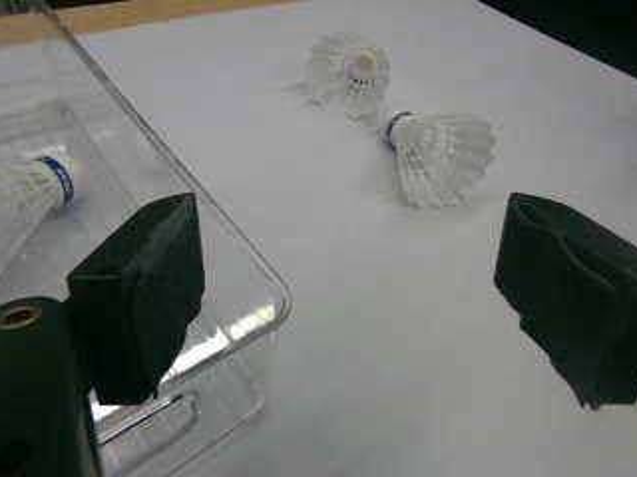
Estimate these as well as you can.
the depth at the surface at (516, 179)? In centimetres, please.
32.0 cm.
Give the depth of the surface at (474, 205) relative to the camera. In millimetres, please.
293 mm.
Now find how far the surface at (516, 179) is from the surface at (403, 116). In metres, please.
0.099 m.
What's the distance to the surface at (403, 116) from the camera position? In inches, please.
12.0 in.
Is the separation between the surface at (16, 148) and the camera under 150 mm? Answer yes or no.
No.
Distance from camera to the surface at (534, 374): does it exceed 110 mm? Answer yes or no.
Yes.
